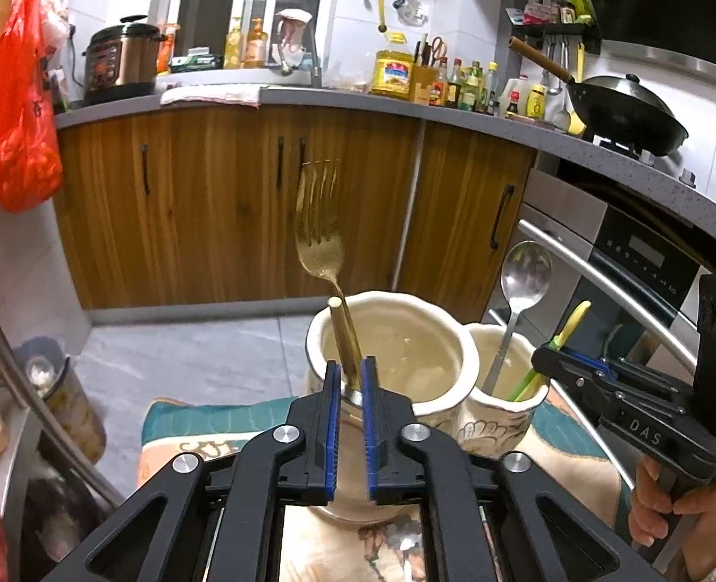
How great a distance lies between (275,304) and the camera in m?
1.146

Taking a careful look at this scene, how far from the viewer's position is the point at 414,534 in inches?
7.64

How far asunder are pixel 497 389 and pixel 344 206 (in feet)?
2.843

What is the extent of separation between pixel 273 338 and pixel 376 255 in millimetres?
461

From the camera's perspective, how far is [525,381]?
20.1cm

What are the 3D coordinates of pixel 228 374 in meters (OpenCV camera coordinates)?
(-0.396, 0.257, 0.930)

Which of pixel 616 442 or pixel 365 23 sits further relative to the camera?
pixel 365 23

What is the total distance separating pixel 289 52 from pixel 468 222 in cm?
90.6

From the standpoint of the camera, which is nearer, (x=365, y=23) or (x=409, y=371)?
(x=409, y=371)

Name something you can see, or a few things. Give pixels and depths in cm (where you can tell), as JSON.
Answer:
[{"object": "big cream jar", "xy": [438, 364], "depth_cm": 17.9}, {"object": "wooden chopstick", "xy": [345, 343], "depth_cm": 13.4}, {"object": "gold fork", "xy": [319, 226]}]

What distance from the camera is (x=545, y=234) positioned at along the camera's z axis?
1.637 ft

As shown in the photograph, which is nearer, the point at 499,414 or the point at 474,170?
the point at 499,414

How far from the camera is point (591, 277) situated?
411 millimetres

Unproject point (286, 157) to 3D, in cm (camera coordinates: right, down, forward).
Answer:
(-20.3, -38.1, 86.8)

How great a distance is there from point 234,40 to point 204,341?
124.0cm

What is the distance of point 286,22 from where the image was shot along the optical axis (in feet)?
2.829

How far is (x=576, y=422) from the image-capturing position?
0.951ft

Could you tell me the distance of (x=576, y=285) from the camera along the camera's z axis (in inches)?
19.07
